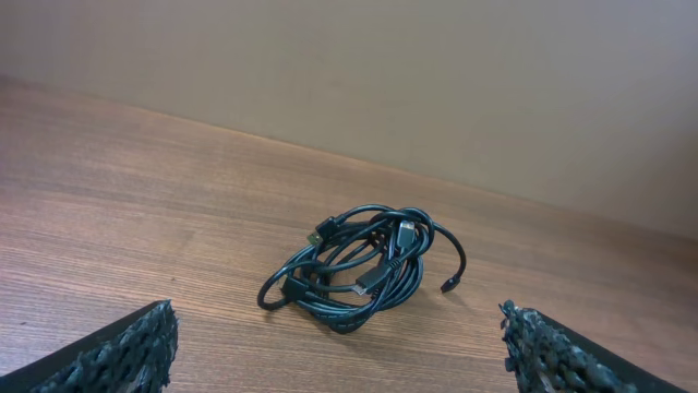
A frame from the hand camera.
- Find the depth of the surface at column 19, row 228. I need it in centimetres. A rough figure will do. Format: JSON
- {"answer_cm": 30}
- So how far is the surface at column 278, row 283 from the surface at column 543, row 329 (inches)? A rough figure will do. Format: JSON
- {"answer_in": 11}
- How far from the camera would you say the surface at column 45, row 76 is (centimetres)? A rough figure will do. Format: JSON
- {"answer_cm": 54}
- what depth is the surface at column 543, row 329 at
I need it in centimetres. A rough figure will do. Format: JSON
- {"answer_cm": 8}
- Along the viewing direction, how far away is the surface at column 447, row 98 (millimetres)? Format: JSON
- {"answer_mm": 593}
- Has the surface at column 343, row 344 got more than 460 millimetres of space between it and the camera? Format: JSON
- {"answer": false}
